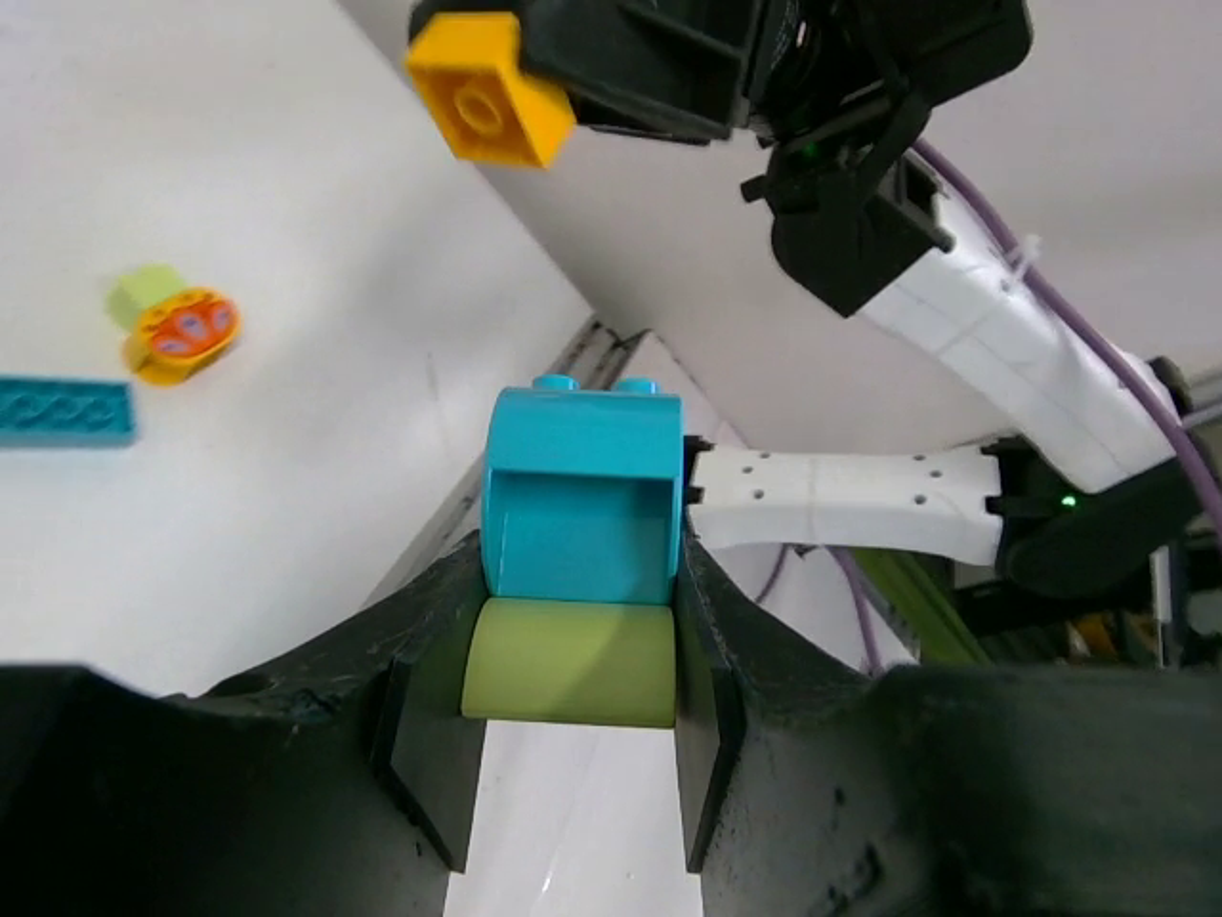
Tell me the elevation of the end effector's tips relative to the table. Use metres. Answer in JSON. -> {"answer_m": 0.350}
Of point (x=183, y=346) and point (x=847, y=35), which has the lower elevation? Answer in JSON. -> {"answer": "point (x=183, y=346)"}
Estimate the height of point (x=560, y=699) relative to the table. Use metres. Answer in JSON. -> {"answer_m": 0.365}
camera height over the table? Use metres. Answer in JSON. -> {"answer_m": 0.457}
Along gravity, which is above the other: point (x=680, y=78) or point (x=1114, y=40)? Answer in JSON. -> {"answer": "point (x=1114, y=40)"}
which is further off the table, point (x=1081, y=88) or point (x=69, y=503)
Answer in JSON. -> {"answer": "point (x=1081, y=88)"}
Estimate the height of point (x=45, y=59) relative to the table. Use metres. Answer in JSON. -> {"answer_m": 0.000}
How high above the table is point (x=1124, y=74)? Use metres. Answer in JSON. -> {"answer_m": 0.460}
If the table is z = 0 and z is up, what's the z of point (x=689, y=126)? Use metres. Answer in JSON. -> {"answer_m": 0.364}
